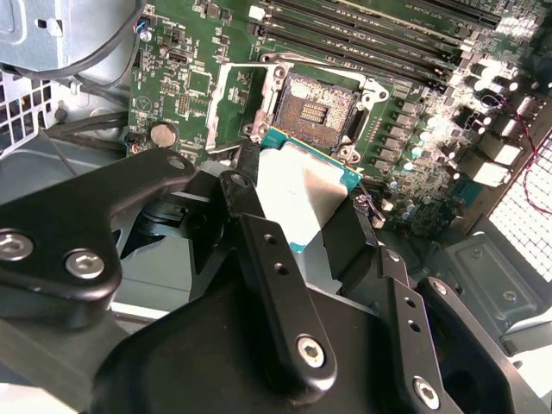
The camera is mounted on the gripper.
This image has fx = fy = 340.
est. distance the cpu cover at x=226, y=103 to the point at x=144, y=99 (millimetres) = 65
est. distance the point at x=344, y=385 to the point at x=38, y=65 (millimetres) = 207
est. distance the point at x=528, y=71 to the point at x=263, y=159 (millimetres) = 239
est. distance the point at x=214, y=328 to the point at x=274, y=179 (millimetres) = 85
nearer to lens (the point at x=344, y=385 / the cpu cover at x=226, y=103) = point at x=344, y=385
the point at x=263, y=159 z distance from camera (millimetres) = 139
